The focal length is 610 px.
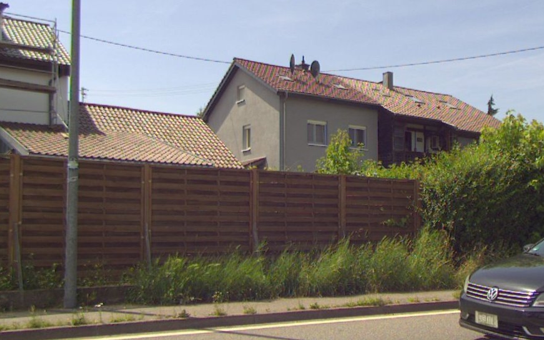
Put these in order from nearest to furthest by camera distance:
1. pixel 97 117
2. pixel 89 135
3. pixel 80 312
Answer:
1. pixel 80 312
2. pixel 89 135
3. pixel 97 117

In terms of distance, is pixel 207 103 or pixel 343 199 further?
pixel 207 103

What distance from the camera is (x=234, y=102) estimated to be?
3614 cm

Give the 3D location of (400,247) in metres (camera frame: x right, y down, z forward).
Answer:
(2.32, 1.35, 10.95)

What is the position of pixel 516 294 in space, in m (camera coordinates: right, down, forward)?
(2.85, 1.39, 6.97)

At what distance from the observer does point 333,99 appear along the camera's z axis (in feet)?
111

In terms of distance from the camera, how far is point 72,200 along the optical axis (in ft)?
29.8

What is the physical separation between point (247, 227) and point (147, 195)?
5.92 ft

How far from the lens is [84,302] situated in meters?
8.69

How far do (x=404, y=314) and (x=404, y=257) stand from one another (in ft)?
8.45

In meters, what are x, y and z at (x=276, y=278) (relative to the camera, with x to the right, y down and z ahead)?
(0.08, 1.68, 9.86)

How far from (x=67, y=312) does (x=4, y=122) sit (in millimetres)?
16857

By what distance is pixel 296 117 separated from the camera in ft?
108

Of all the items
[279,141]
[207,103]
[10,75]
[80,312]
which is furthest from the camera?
[207,103]

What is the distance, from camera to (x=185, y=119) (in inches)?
1159

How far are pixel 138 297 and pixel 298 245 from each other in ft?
10.3

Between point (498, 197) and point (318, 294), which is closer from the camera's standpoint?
point (318, 294)

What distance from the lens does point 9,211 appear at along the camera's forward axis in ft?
28.6

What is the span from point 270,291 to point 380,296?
180 cm

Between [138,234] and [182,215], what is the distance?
0.77m

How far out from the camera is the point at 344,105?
34.6m

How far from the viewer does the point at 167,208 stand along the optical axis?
9857 millimetres

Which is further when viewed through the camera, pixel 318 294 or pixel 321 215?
pixel 321 215
